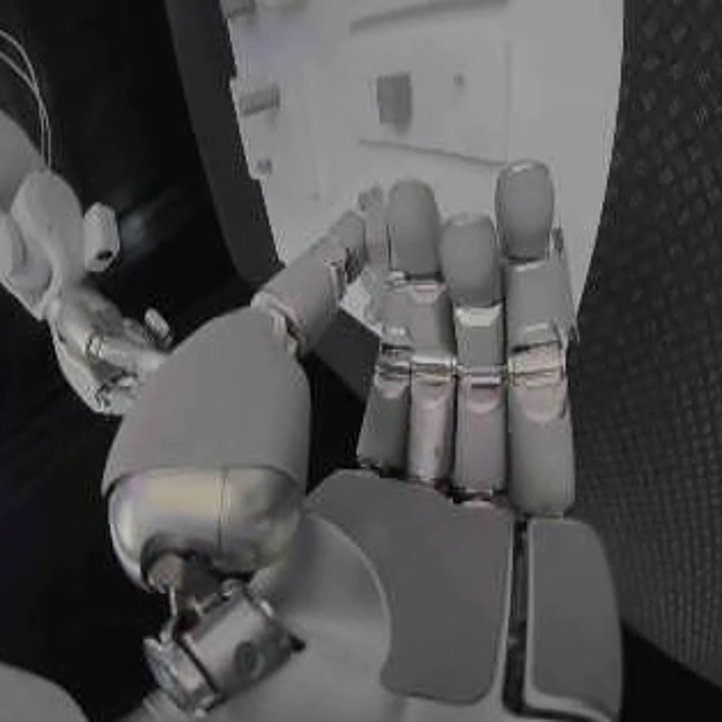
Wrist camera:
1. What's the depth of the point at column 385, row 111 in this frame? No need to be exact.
It's about 15 cm away.
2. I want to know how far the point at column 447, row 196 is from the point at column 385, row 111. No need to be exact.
Close to 6 cm.
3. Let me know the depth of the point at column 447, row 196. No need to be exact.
The point at column 447, row 196 sits about 18 cm away.
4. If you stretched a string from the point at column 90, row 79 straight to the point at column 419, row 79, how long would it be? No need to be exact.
Around 112 cm.
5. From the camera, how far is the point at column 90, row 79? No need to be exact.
57 cm.
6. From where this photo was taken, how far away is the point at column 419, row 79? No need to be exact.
That's 14 cm.
